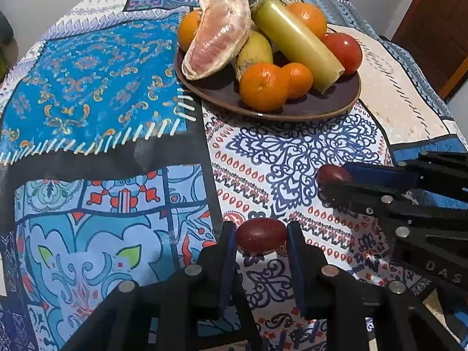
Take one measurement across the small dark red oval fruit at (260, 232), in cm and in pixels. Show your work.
True size ≈ 2.1 cm
Edges: (258, 217), (264, 255)
Size in the image = √((264 − 258)² + (255 − 217)²) = 38 px
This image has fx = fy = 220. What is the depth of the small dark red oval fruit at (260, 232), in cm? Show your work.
Distance = focal length × true size / size in the image = 220 × 2.1 / 38 = 12.2 cm
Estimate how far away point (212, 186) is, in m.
0.15
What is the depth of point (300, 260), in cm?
8.7
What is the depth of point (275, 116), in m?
0.16
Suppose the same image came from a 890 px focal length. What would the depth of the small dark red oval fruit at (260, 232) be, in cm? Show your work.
Distance = focal length × true size / size in the image = 890 × 2.1 / 38 = 49.2 cm
